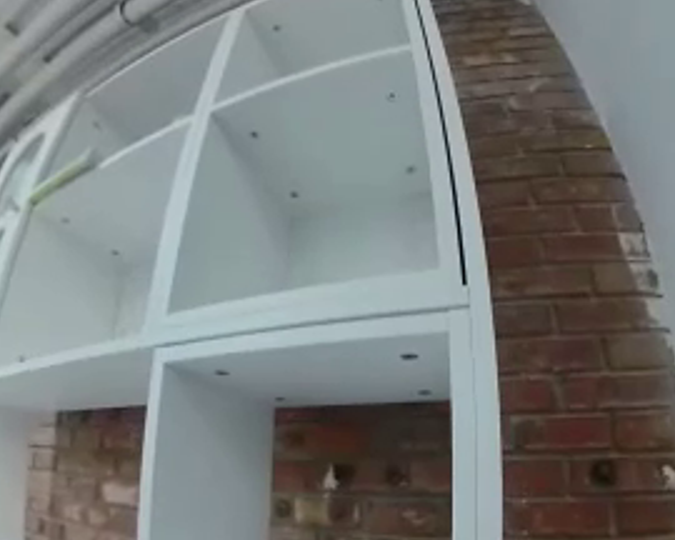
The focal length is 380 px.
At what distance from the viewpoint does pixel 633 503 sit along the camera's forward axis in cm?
37.4

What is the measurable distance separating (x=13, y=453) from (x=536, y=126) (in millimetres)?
1342

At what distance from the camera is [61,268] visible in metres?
0.646

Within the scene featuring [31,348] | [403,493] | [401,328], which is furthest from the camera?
[31,348]

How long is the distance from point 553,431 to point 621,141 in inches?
22.05

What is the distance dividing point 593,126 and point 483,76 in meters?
0.280

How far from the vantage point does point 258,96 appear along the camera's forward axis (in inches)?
20.17

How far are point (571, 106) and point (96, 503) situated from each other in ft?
4.395

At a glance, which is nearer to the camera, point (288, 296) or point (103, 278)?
point (288, 296)

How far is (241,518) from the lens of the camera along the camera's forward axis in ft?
1.203

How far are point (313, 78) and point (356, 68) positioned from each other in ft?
0.176

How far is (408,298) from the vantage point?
0.945 ft

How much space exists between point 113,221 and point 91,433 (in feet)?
1.571

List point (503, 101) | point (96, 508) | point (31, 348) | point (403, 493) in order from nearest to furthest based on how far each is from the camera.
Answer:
point (403, 493)
point (31, 348)
point (96, 508)
point (503, 101)

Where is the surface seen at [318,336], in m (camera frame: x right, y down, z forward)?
(-0.016, 0.054, 0.312)

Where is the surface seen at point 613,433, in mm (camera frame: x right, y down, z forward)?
(399, 204, 434)

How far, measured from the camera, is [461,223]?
303 mm

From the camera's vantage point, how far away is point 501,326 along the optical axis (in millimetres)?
565

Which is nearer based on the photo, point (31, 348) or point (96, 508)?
point (31, 348)

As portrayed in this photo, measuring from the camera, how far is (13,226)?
1.992ft

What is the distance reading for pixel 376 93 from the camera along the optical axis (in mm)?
509

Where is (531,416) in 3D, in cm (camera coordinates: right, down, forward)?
(28.3, 19.5, 48.1)
